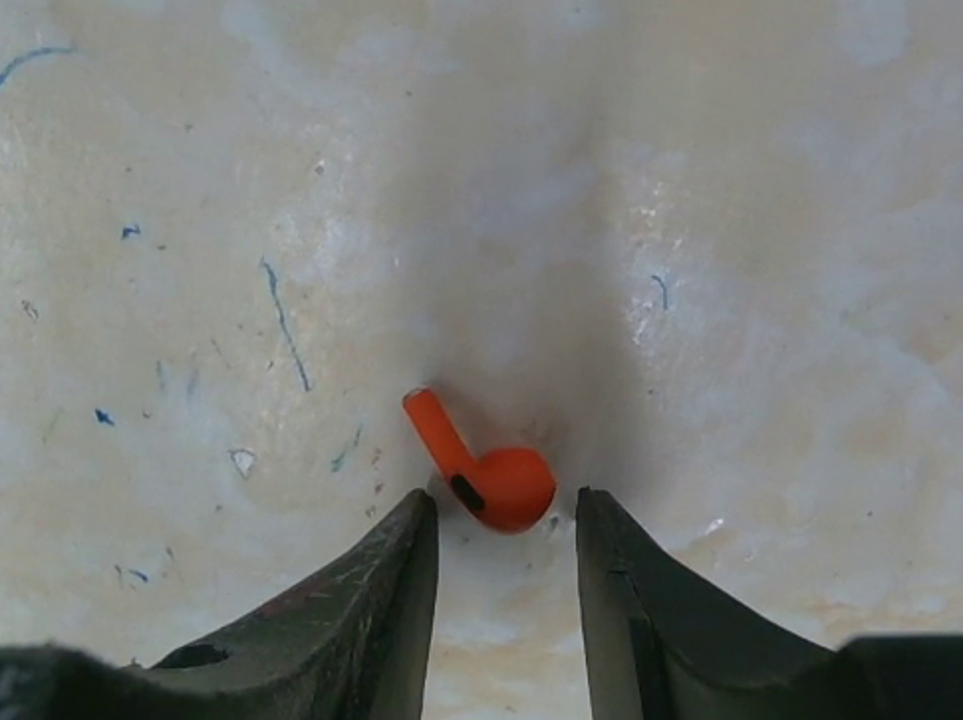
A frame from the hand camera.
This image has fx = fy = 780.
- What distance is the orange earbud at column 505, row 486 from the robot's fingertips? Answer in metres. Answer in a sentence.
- The orange earbud at column 505, row 486 lies roughly 0.007 metres from the fingertips.
